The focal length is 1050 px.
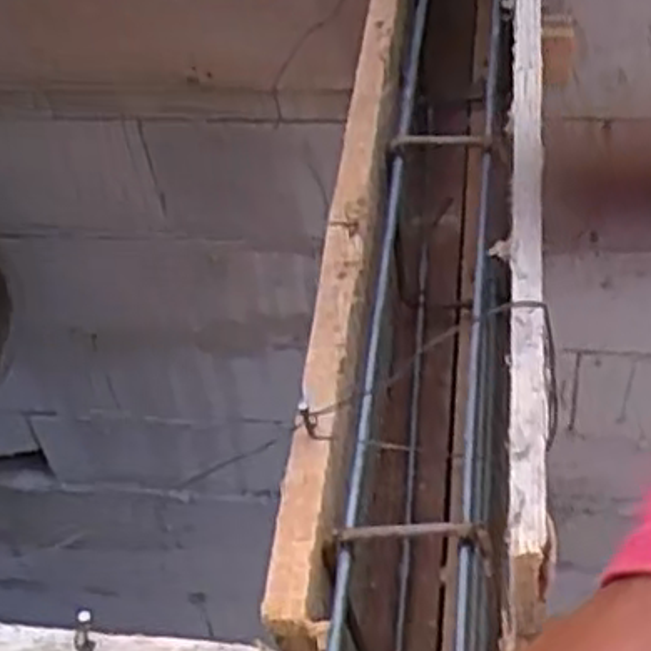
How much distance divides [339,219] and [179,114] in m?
0.685

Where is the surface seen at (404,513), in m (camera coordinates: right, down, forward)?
(0.048, 0.114, 0.646)

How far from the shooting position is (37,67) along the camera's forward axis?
117.0 centimetres

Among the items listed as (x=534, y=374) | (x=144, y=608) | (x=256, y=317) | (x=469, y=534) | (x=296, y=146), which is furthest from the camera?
(x=144, y=608)

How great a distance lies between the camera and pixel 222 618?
2.229 metres

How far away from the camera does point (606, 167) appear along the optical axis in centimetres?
120.8

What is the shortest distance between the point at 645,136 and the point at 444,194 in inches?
18.04

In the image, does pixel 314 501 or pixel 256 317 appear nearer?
pixel 314 501

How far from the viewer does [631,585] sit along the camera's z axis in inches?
11.66

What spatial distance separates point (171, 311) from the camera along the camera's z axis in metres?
1.524

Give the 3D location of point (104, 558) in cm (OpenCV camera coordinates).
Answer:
(-43.1, 45.3, 209.4)

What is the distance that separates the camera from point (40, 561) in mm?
2147

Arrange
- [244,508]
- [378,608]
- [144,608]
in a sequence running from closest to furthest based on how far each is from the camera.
[378,608] < [244,508] < [144,608]

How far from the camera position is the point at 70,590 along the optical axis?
2257 mm

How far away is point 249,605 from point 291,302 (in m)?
0.882

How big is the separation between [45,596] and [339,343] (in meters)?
1.913

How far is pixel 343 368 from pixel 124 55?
72.3 cm

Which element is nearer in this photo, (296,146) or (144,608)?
(296,146)

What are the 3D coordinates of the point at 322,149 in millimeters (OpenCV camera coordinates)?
(-3, -214, 1265)

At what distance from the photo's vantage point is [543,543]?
328mm

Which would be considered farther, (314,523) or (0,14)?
(0,14)

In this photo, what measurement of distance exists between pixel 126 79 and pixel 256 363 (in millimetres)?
556

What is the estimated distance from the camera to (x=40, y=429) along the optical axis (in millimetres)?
1760
